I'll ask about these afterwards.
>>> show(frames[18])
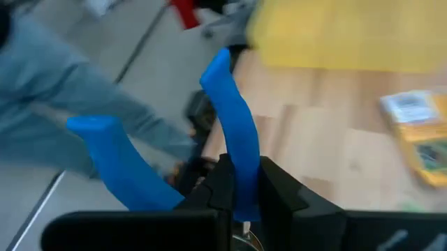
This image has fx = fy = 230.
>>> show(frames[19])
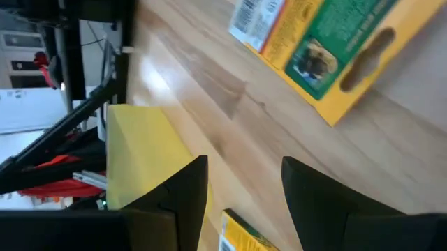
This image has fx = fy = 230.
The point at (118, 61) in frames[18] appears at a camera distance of 204.6 cm.
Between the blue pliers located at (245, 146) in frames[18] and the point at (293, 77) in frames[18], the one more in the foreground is the blue pliers located at (245, 146) in frames[18].
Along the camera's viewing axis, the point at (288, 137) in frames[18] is 31.2 cm out.
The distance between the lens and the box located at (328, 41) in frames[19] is 12.4 cm.
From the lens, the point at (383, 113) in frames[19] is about 11.7 cm away.
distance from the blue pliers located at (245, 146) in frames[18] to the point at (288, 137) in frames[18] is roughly 23.5 cm
